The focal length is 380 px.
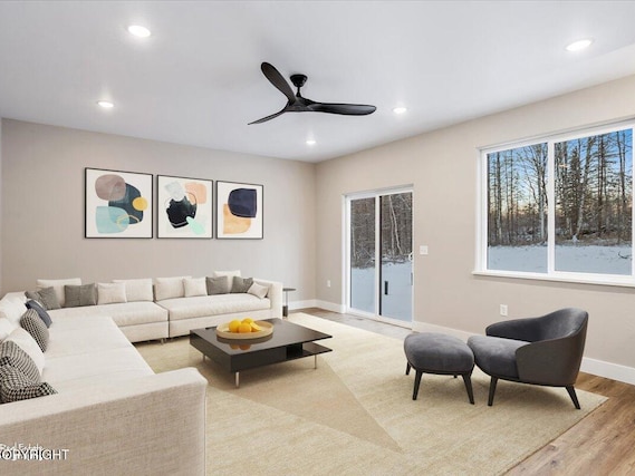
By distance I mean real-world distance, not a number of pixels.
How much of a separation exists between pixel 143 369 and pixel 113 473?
1.08m

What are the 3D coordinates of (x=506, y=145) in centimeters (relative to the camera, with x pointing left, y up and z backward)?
(-220, 108, -449)

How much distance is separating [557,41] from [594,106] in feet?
4.03

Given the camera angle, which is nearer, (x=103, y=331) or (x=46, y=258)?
(x=103, y=331)

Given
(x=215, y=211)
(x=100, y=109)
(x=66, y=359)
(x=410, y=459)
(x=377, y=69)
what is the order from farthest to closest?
(x=215, y=211) > (x=100, y=109) > (x=377, y=69) > (x=66, y=359) > (x=410, y=459)

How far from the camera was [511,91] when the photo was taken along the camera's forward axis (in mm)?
3826

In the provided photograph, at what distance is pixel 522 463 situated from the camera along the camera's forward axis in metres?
2.20

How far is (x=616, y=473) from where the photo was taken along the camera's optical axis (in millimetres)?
2156

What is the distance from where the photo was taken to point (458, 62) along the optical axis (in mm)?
3193

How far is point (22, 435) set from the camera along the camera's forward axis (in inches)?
52.9

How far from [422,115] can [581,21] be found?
1.99 m

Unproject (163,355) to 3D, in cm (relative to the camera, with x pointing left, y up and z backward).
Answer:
(170, -129, -409)

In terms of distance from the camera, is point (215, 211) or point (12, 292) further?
point (215, 211)

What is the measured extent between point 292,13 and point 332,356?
3.19 meters

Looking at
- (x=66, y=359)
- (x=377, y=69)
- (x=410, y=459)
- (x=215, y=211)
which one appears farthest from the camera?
(x=215, y=211)

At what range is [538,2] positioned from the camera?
2400 mm

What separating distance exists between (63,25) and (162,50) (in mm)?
656

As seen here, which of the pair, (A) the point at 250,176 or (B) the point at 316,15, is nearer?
(B) the point at 316,15

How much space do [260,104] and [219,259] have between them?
2854 mm

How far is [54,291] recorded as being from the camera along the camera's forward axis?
4239 mm

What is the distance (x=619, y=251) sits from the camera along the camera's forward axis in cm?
365

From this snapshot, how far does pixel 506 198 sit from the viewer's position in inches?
180

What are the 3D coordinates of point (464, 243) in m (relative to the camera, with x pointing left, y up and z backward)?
(-1.84, -0.07, -4.79)
